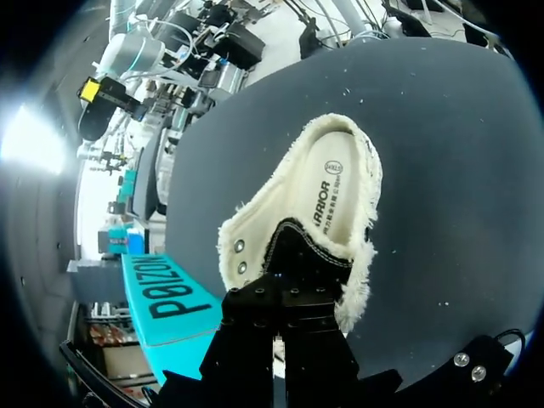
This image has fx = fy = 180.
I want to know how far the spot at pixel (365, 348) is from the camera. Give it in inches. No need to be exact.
The camera is 5 inches from the spot at pixel (365, 348).

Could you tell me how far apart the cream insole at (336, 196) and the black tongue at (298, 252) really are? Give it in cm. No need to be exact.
About 5 centimeters apart.

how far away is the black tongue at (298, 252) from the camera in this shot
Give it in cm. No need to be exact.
12 centimeters, roughly.

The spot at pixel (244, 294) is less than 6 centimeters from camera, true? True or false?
False.

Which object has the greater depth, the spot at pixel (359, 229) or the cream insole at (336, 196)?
The cream insole at (336, 196), I'd say.

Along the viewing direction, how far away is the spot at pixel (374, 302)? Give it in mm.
I'd estimate 133 millimeters.

